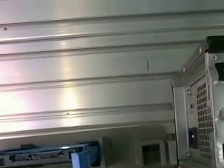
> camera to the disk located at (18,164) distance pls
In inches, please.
~8.7 in
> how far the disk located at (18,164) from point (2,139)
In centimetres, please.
~17.1 cm
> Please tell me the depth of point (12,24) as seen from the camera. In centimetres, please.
~40.8 cm
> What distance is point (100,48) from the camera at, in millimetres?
~396 mm
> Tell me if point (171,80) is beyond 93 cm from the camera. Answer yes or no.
No
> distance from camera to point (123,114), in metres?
~0.379 m
